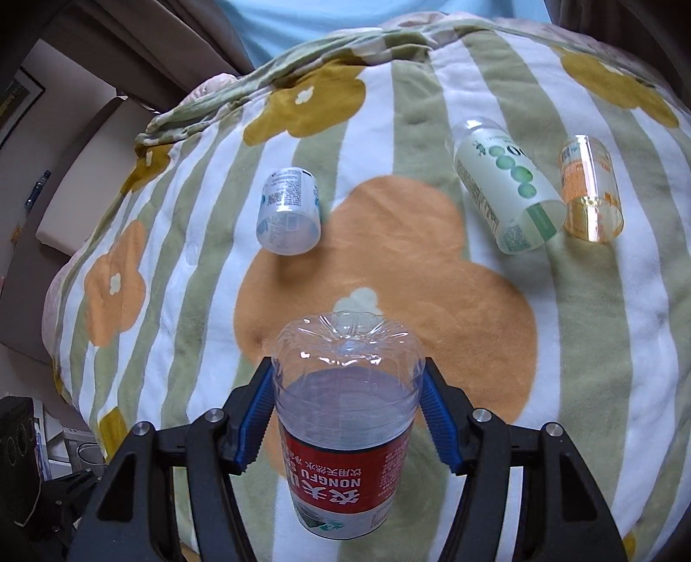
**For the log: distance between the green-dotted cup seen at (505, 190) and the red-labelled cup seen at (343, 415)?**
Approx. 15.2 cm

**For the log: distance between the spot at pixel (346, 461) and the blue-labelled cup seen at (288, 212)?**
Approx. 18.1 cm

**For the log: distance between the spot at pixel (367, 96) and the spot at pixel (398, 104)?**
Approx. 5.6 cm

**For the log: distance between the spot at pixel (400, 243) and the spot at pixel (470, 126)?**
Approx. 11.4 cm

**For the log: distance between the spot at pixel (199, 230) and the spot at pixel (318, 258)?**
Approx. 22.0 cm

